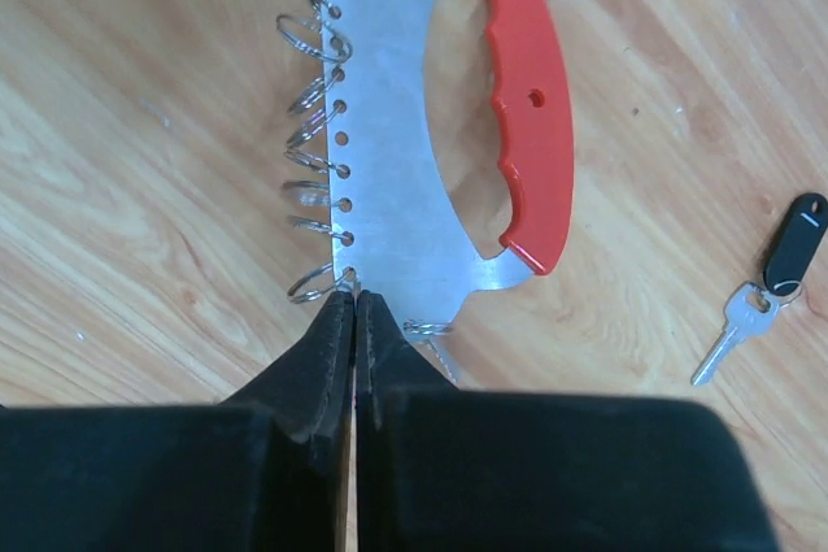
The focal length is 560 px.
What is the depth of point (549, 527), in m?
0.029
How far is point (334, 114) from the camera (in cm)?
18.0
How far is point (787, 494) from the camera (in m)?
0.282
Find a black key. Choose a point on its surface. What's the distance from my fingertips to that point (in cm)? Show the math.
Where the fingertips would meet: pixel (331, 304), depth ≈ 14.9 cm
Black key: pixel (801, 233), depth ≈ 24.2 cm
Ahead = object depth - fingertip depth = 24.2 - 14.9 = 9.3 cm
Right of the fingertips ≈ 20.3 cm
Down from the fingertips ≈ -2.0 cm
Straight-line distance = √(ahead² + right² + down²) = √(9.3² + 20.3² + (-2.0)²) = 22.4 cm
